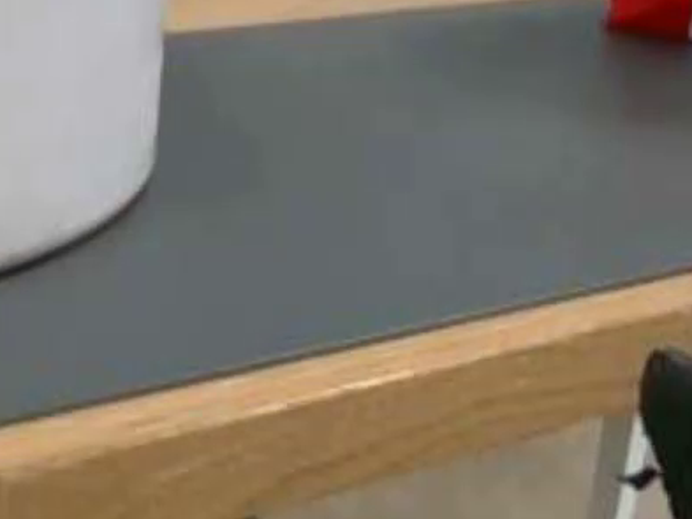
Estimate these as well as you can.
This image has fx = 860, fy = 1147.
- Let me know the depth of the spot at pixel 557,23. Answer in cm. Just the number.
= 60.6
- What is the distance between the camera and the spot at pixel 29,465? Answer in cm. Just the number.
= 19.2
- I want to know how far the spot at pixel 400,268 is from the camera. Answer in cm. Just the number.
= 27.6
- Estimate the distance that separates the spot at pixel 456,278 and the spot at pixel 298,46. Answer in cm. Just the number.
= 29.6
- Work out how far the spot at pixel 147,30 is from the camera's viewpoint. Answer in cm. Just the number.
= 28.5
- Estimate, in the real 3D scene, the distance from the spot at pixel 400,268 to the spot at pixel 0,474. Answer in cm. Just the number.
= 13.5
